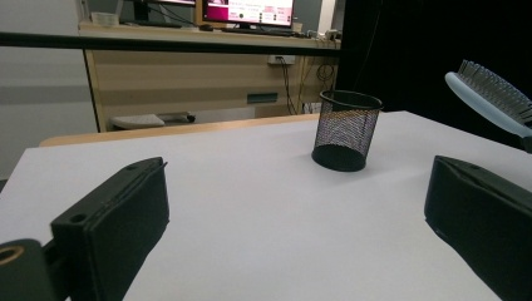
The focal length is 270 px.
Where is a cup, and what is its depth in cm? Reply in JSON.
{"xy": [349, 110], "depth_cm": 35.2}
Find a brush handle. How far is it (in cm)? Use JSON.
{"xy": [466, 93], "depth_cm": 33.5}
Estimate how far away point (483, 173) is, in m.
0.076
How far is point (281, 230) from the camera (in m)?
0.267
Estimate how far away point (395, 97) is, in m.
1.620
